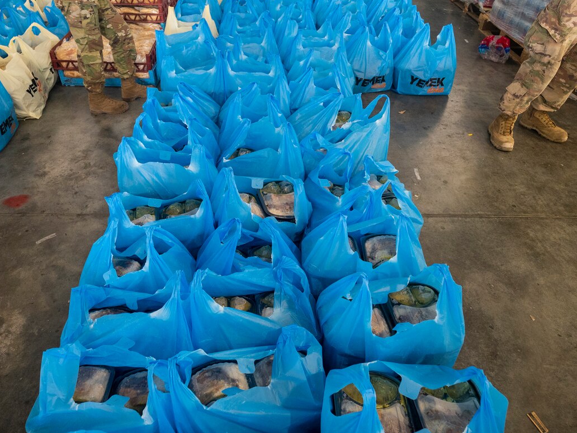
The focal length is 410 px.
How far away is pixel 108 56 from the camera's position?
3298 mm

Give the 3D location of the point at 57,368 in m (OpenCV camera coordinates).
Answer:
(-0.63, 0.40, 1.10)

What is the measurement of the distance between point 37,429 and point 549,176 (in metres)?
3.06

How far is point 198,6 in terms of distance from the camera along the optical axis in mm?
3535

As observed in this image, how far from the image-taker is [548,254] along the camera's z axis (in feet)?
7.53

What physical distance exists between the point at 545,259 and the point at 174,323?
1970 mm

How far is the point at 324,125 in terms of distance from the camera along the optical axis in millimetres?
2120

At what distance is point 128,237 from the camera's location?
1518mm

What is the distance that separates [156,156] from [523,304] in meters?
1.85

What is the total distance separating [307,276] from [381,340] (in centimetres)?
40

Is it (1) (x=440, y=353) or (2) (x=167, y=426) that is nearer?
(2) (x=167, y=426)

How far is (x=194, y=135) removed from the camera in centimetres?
191

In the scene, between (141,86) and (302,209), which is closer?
(302,209)

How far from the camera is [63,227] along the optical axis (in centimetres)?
225

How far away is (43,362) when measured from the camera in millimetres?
1085

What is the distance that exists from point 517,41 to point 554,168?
185cm

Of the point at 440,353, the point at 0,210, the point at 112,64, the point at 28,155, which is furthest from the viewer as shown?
the point at 112,64

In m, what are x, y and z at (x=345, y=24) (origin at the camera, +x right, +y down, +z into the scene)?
(0.45, -1.55, 3.25)

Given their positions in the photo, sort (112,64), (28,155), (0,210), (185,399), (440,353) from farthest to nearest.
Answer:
(112,64)
(28,155)
(0,210)
(440,353)
(185,399)

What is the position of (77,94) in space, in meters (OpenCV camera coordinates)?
(-1.86, -1.08, 3.45)

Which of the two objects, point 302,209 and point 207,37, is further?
point 207,37

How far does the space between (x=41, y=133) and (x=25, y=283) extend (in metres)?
1.50

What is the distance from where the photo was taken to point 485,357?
1840mm
